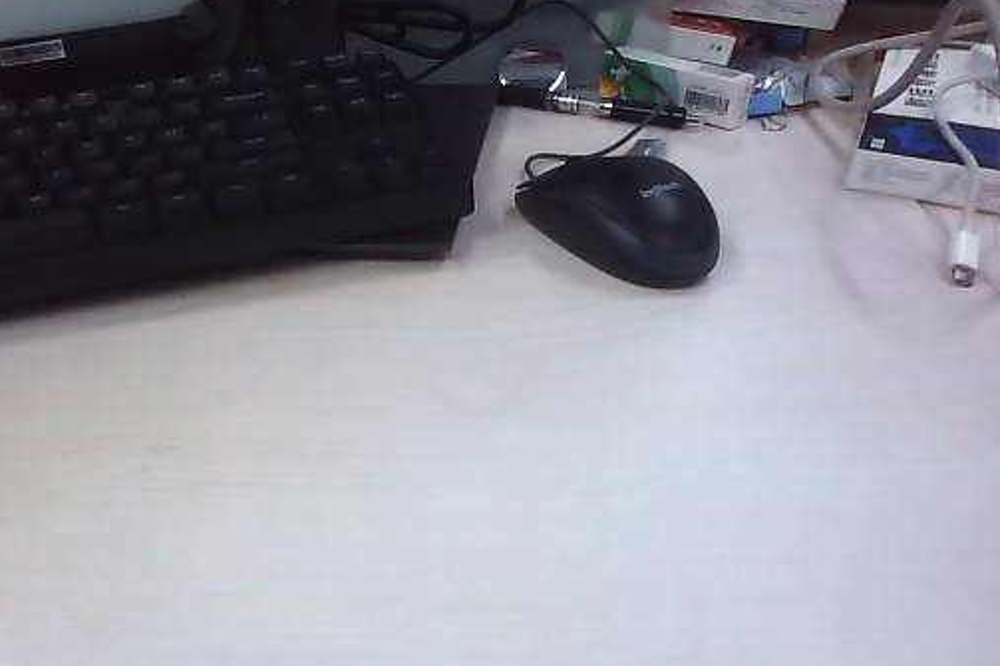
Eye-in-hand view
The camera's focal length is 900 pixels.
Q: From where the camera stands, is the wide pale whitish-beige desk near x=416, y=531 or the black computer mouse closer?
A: Pretty sure it's the wide pale whitish-beige desk.
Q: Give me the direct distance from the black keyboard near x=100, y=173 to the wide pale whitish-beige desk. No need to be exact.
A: It's about 23cm.
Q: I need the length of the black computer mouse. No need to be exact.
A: 9cm, roughly.
